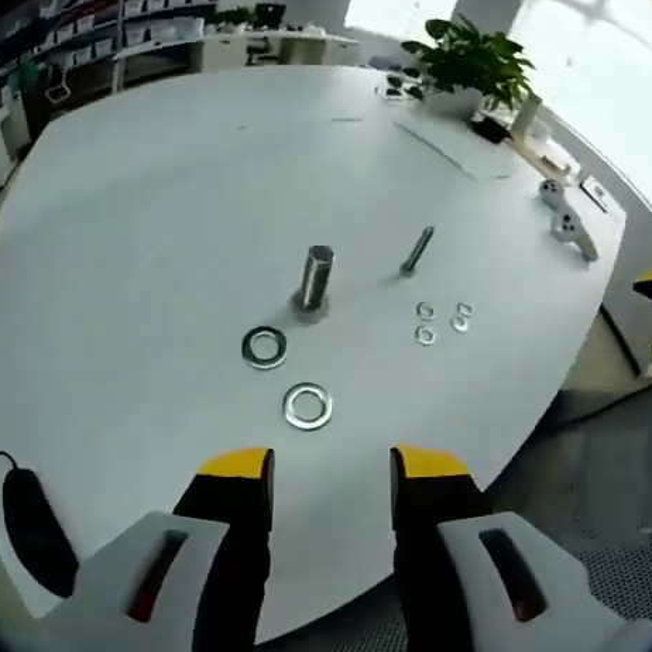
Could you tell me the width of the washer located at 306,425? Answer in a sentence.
My estimate is 1.4 inches.
